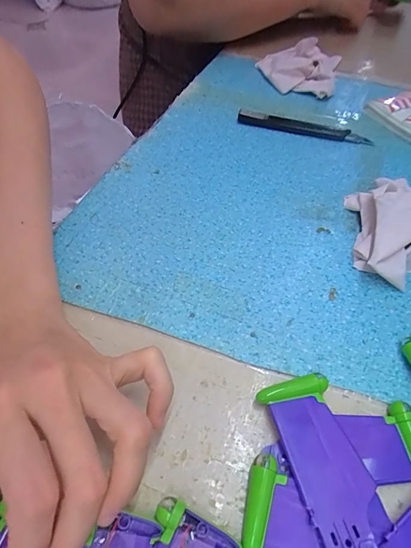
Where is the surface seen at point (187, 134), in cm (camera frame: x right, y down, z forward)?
(-2.0, -15.2, 38.4)

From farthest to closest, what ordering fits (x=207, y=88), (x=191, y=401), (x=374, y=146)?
(x=207, y=88), (x=374, y=146), (x=191, y=401)

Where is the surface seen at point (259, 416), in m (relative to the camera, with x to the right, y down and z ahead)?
(0.032, 0.084, 0.210)

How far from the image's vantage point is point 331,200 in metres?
0.321

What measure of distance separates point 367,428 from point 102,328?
17.6cm

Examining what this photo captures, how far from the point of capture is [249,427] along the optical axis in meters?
0.207

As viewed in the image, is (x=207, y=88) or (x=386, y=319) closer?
(x=386, y=319)

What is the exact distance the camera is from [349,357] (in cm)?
23.3

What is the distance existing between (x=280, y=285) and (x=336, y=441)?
110mm

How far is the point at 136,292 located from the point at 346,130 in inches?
11.55

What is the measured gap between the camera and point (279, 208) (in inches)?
12.46

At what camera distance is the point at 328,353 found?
0.235m

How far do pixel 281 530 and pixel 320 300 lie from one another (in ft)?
0.477

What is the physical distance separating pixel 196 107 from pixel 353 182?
0.201m

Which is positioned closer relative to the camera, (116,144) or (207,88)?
(207,88)

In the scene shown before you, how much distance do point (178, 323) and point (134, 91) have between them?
1.746 feet

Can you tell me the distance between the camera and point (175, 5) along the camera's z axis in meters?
0.413

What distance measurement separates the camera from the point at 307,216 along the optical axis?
0.311 m

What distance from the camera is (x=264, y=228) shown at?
301mm

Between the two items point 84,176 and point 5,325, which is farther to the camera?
point 84,176

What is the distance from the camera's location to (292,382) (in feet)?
0.698

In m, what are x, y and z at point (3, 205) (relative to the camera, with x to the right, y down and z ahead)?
(-0.137, -0.047, 0.240)

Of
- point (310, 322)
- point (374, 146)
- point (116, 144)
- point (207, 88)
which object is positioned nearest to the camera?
point (310, 322)
